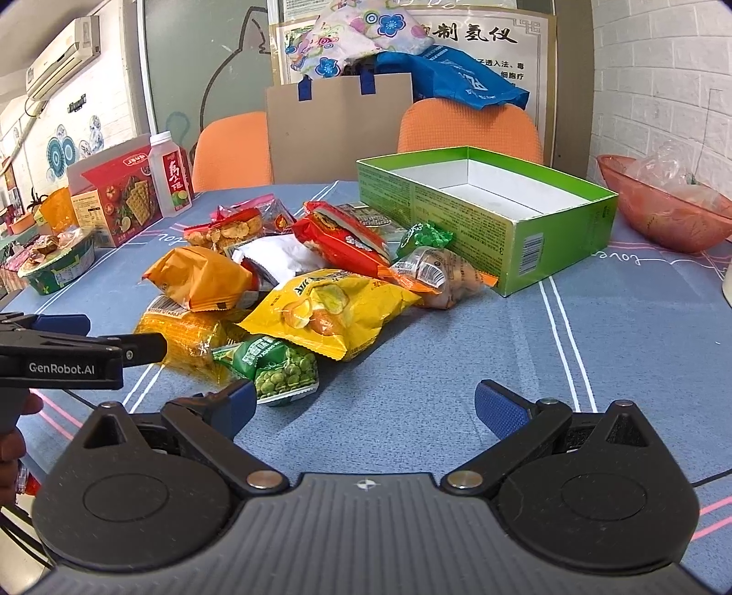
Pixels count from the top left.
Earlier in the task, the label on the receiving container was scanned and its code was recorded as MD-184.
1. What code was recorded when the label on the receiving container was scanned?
MD-184
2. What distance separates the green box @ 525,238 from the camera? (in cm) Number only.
24.9
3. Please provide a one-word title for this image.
Snacks
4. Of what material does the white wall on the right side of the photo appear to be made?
White-painted brick
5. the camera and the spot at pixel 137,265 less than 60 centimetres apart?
Yes
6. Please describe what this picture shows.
A dark gripper extends over a blue-covered table holding a pile of colourful packaged foods beside an open green and white box, with orange chairs and bags behind.
